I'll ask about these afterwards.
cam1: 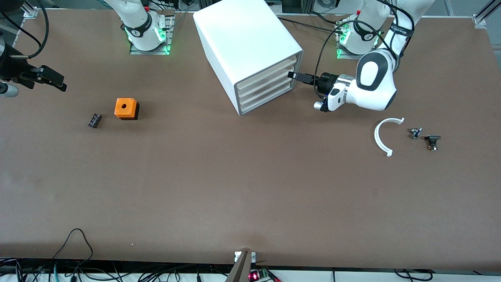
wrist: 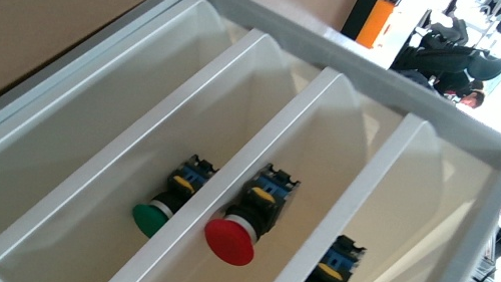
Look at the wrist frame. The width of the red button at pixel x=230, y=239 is 1.4 inches.
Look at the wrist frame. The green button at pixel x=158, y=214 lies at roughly 9.8 inches from the camera.
